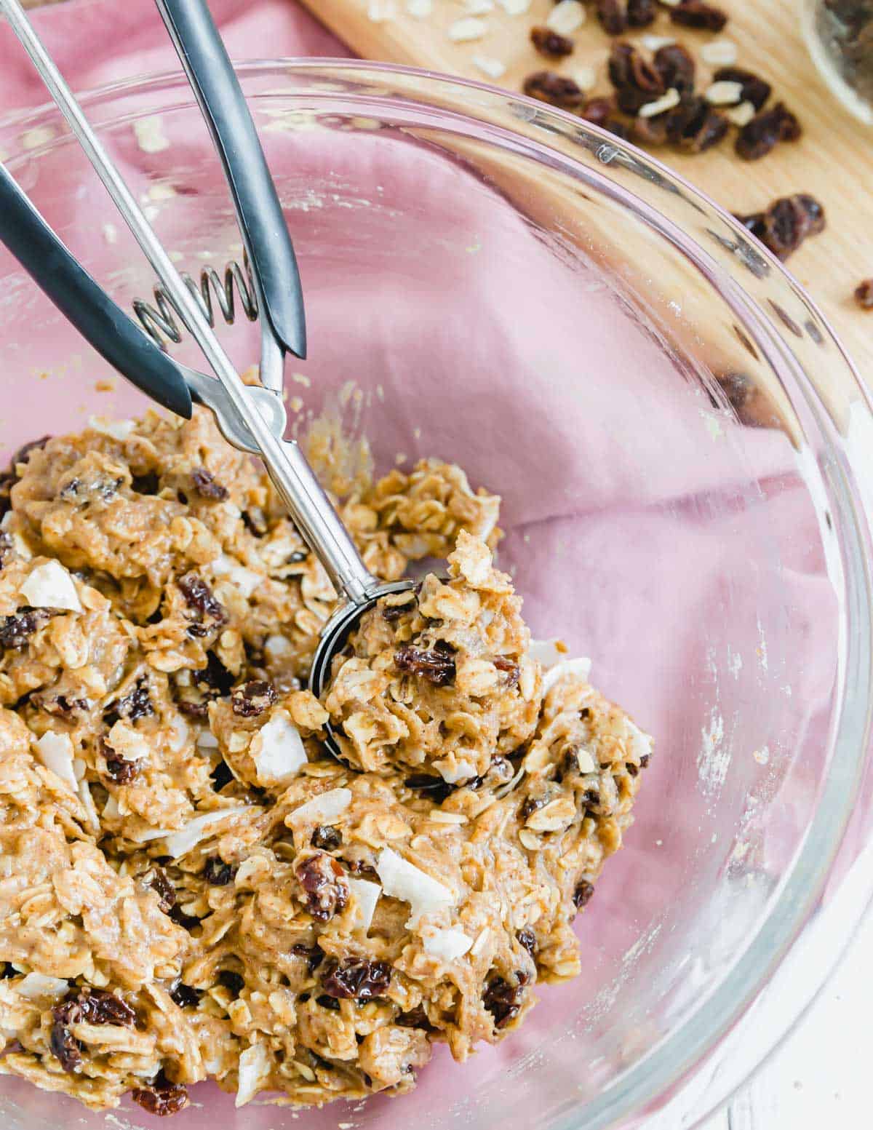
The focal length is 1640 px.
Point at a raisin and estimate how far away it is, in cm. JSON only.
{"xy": [786, 223], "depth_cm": 39.1}
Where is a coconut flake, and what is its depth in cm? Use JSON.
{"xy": [194, 831], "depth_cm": 30.1}
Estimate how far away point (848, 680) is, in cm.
30.6
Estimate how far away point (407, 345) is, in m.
0.359
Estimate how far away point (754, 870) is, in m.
0.308
